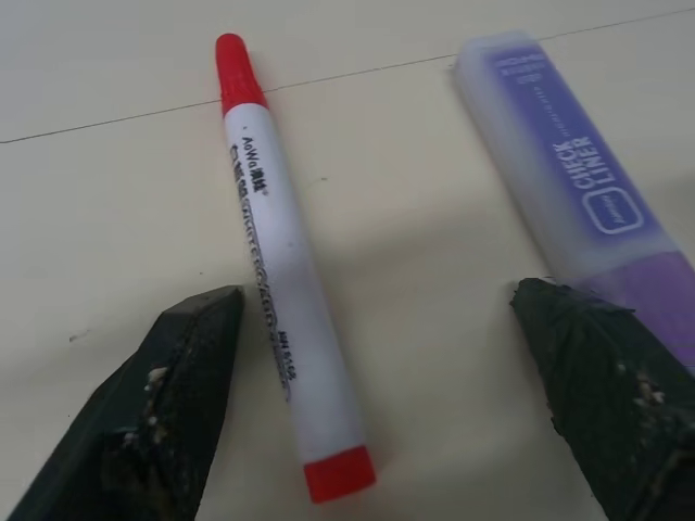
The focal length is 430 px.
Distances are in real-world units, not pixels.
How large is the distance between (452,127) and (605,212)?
56 millimetres

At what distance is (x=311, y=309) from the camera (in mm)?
99

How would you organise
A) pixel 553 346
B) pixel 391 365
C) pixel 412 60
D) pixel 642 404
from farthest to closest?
pixel 412 60 → pixel 391 365 → pixel 553 346 → pixel 642 404

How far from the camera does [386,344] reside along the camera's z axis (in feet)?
0.350

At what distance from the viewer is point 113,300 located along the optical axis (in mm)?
111

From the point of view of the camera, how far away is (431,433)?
9.7cm

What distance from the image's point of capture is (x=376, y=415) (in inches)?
3.90

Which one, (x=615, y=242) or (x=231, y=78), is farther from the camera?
(x=231, y=78)

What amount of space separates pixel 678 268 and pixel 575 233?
0.077 ft

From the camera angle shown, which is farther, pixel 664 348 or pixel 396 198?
pixel 396 198

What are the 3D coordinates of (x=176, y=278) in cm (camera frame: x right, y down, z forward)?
(-4.6, 0.4, 11.5)

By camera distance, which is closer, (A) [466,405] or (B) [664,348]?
(B) [664,348]

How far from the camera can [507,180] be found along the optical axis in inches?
5.00

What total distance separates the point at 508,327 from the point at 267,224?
6.7 cm

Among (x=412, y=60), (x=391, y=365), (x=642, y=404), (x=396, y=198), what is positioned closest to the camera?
(x=642, y=404)

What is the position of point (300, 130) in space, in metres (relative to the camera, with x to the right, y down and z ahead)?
(-0.015, -0.042, 0.139)

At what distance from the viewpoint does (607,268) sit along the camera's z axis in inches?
3.99

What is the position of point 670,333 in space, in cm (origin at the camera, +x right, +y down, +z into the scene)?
(7.0, 1.6, 9.3)

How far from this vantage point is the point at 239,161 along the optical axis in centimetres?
11.8

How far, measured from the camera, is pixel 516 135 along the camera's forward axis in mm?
120

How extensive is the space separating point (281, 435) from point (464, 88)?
0.116 m

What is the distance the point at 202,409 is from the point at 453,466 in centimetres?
5.6
